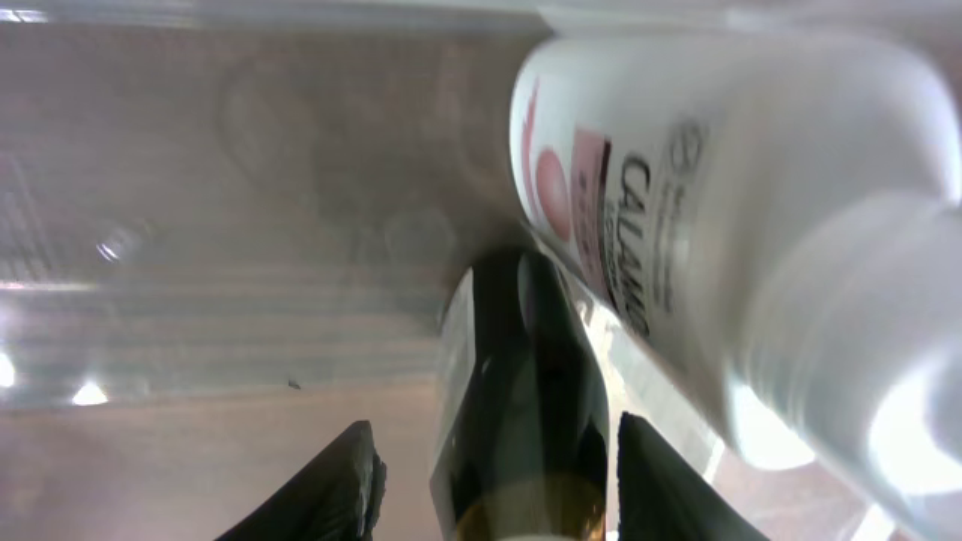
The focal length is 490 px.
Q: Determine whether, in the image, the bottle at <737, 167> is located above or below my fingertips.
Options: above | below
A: above
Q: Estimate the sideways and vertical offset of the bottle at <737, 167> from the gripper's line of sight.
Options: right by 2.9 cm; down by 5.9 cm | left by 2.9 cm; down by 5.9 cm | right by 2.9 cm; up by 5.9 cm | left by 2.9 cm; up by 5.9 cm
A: right by 2.9 cm; up by 5.9 cm
